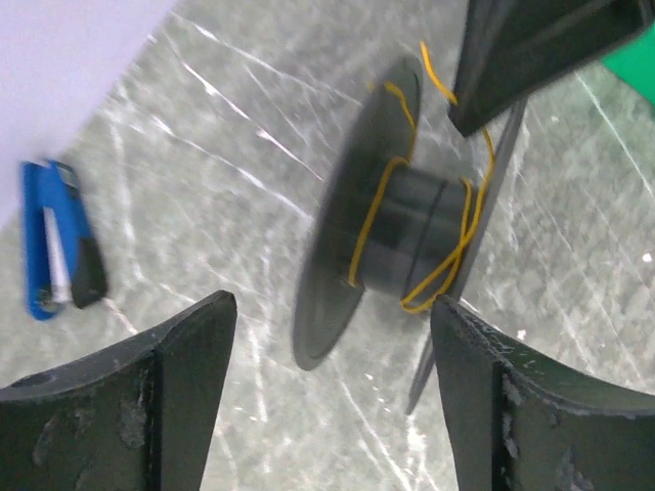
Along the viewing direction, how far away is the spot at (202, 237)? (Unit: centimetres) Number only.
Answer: 42.0
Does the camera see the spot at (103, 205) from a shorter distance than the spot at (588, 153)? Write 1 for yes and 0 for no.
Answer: 0
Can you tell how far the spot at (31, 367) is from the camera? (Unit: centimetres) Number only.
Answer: 45.3
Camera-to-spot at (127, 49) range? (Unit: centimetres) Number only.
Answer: 45.2
